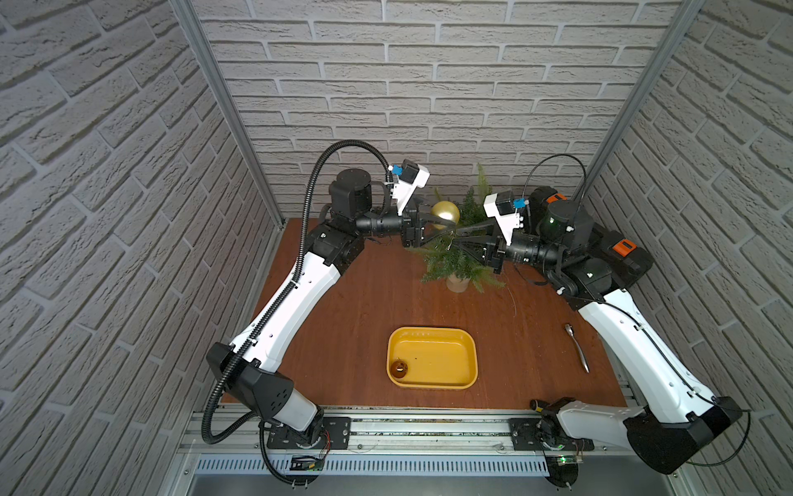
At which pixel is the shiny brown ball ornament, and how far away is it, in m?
(399, 368), 0.822 m
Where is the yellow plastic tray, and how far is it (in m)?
(435, 358), 0.878 m
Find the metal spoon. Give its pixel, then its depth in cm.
(586, 368), 85.3 cm
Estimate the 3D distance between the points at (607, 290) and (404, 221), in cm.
33.8
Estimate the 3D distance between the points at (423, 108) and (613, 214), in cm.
70.8
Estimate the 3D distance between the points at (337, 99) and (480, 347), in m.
0.860
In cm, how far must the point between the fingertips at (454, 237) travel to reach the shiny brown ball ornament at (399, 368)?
43.2
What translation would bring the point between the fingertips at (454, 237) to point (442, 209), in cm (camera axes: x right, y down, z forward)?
-2.6, -5.2, -2.3
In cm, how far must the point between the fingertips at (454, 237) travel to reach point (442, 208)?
6.5
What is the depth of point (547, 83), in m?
0.856
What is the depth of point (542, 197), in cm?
90.7
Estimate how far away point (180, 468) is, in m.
0.717
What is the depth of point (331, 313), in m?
0.964
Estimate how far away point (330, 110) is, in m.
0.920
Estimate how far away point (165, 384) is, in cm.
68.7
